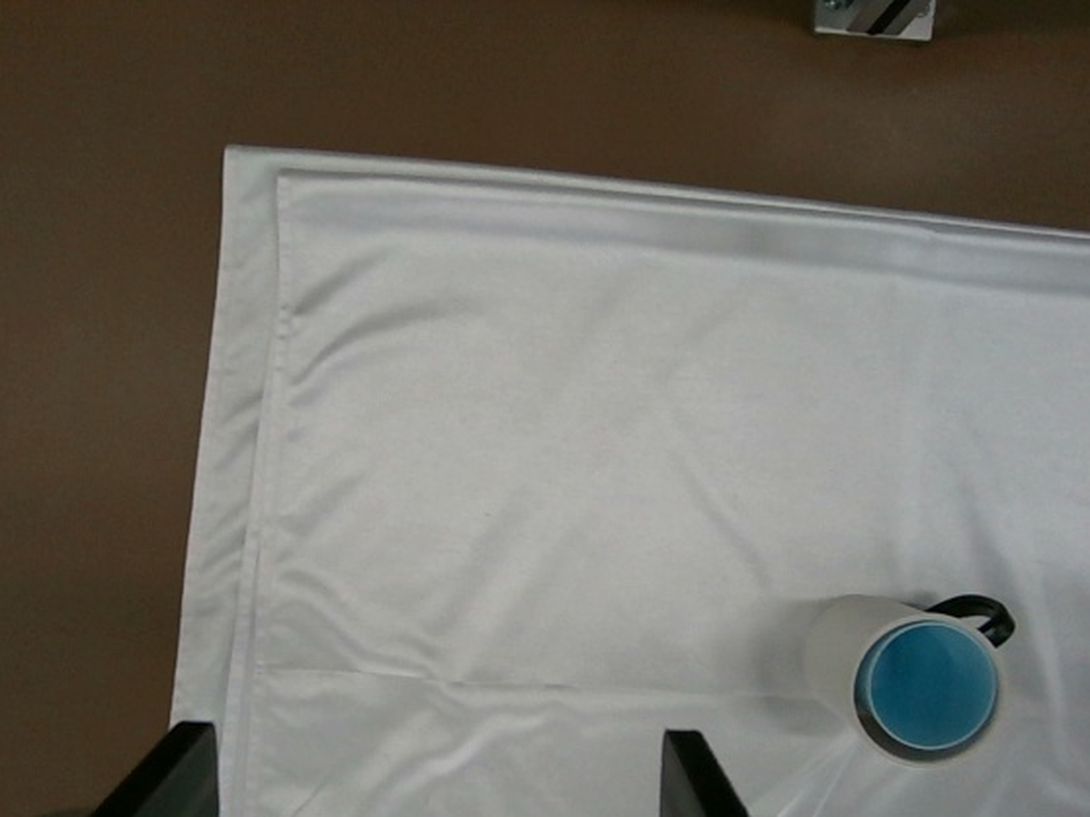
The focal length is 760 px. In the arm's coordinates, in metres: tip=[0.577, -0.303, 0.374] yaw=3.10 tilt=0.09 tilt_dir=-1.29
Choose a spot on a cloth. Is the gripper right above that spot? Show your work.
Cloth: pixel (557, 440)
Where the gripper would land: (491, 563)
Offset right in the image ~ 0.049 m
Offset up in the image ~ 0.086 m
Image right, in the arm's axes = (cos(yaw), sin(yaw)) = (cos(3.10), sin(3.10)) = (-0.999, 0.042)
Image up, in the arm's axes = (-sin(yaw), cos(yaw)) = (-0.042, -0.999)
Move = offset right * image right + offset up * image up = 0.049 * (-0.999, 0.042) + 0.086 * (-0.042, -0.999) = (-0.053, -0.084) m
Target = tip + move = (0.577, -0.303) + (-0.053, -0.084) = (0.524, -0.387) m
Length of the move = sqrt((-0.053)**2 + (-0.084)**2) = 0.099 m
Lined up (within 0.02 m)? 0.099 >= 0.02, so no
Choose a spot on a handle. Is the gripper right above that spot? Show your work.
Handle: pixel (997, 626)
Where the gripper would land: (491, 563)
Offset right in the image ~ 0.312 m
Offset up in the image ~ -0.037 m
Image right, in the arm's axes = (cos(yaw), sin(yaw)) = (cos(3.10), sin(3.10)) = (-0.999, 0.042)
Image up, in the arm's axes = (-sin(yaw), cos(yaw)) = (-0.042, -0.999)
Move = offset right * image right + offset up * image up = 0.312 * (-0.999, 0.042) + (-0.037) * (-0.042, -0.999) = (-0.310, 0.050) m
Target = tip + move = (0.577, -0.303) + (-0.310, 0.050) = (0.267, -0.253) m
Length of the move = sqrt((-0.310)**2 + 0.050**2) = 0.314 m
Lined up (within 0.02 m)? 0.314 >= 0.02, so no
